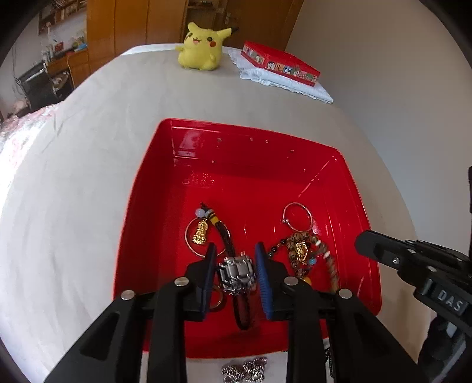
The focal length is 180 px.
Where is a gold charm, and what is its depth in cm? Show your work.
Position in the image: (199, 238)
Edges: (197, 244), (206, 220)
Span in the image = √((206 − 197)² + (244 − 220)²) = 26 px
Physical span ≈ 2.8 cm
Distance from the camera = focal length × physical span ÷ span in the image = 180 × 2.8 ÷ 26 = 19.4 cm
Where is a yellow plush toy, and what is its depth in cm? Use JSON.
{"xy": [202, 49], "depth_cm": 36.0}
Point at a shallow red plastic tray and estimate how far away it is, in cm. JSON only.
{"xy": [246, 173], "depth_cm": 25.4}
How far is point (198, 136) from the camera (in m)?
0.212
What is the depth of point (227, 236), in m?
0.191
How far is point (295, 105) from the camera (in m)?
0.427
